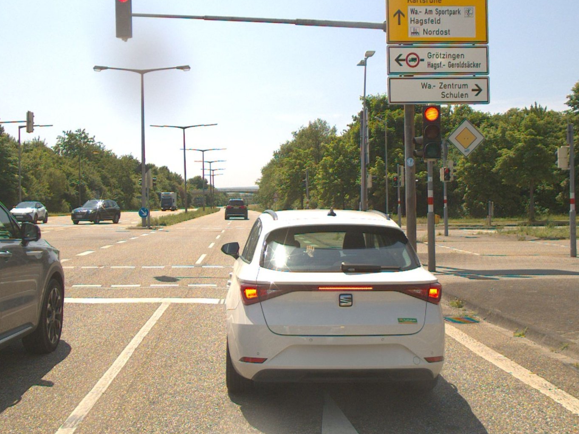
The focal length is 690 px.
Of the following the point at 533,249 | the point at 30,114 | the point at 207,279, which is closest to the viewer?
the point at 207,279

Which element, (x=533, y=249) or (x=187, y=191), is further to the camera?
(x=187, y=191)

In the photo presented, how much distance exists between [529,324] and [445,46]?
411 inches

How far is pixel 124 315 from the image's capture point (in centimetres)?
904

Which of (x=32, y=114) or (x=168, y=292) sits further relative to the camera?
(x=32, y=114)

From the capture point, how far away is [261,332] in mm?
4766

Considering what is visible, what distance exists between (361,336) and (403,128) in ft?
190

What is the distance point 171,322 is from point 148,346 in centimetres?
153

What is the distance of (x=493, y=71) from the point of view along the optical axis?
1734 centimetres

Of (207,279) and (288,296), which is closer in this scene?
(288,296)

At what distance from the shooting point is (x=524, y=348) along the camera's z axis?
719cm

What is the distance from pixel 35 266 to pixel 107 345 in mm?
1341

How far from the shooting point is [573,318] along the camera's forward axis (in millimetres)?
7875

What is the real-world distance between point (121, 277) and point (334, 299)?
32.0 feet

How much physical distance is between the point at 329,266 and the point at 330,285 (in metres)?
0.15

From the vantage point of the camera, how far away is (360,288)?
4832 mm

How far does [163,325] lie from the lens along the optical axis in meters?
8.53

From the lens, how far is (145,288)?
40.4 feet

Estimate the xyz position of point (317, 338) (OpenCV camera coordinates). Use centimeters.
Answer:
(19, 80, 472)

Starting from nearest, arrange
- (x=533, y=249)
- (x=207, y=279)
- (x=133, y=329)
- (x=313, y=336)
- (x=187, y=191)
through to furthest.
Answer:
(x=313, y=336)
(x=133, y=329)
(x=207, y=279)
(x=533, y=249)
(x=187, y=191)

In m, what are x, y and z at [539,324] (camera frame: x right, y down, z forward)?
(2.92, 1.20, 8.13)

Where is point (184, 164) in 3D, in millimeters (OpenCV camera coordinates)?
(-10758, -5041, 69507)

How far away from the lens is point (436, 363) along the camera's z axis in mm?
4820
